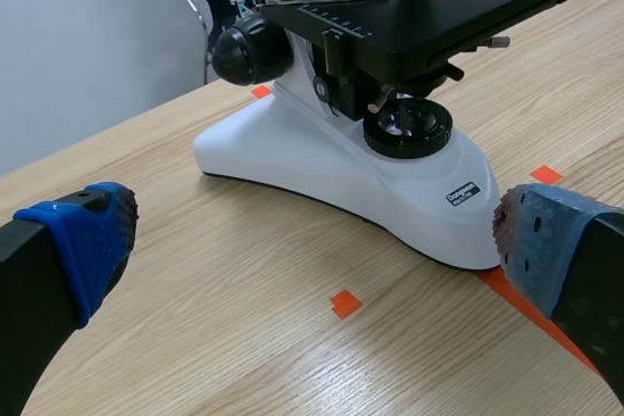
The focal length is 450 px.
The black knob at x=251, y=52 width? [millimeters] 63 millimeters
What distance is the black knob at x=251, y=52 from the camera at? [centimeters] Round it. 35 centimeters
